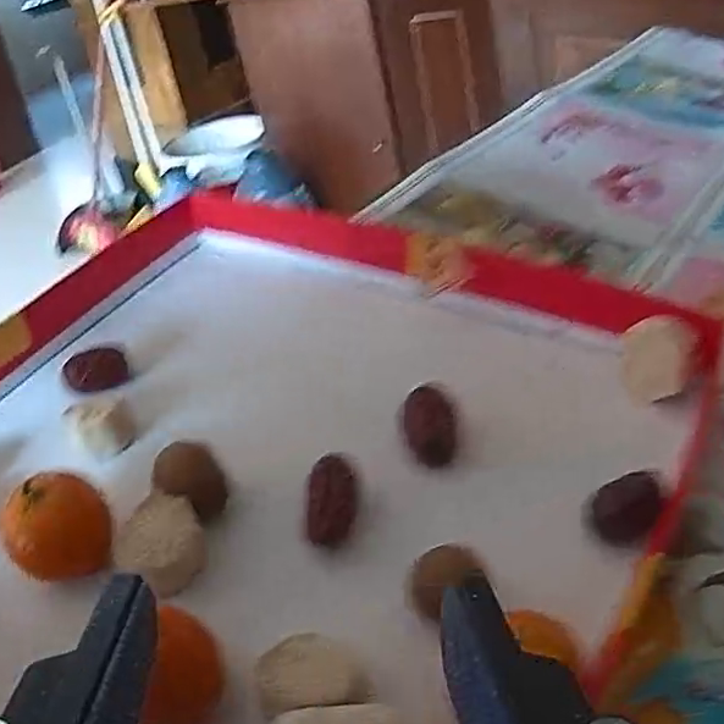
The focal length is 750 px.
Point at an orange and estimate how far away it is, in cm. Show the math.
Pixel: (51, 528)
Endpoints: (41, 474), (67, 578)
Apparent size = √((67 - 41)² + (578 - 474)²) = 107 px
Real size ≈ 3.2 cm
Distance from the camera = focal length × real size / apparent size = 750 × 3.2 / 107 = 22.4 cm
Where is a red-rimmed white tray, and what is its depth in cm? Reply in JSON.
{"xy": [276, 335], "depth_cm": 30.6}
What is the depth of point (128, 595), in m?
0.11
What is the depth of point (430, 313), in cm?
30.1
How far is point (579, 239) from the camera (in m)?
0.34
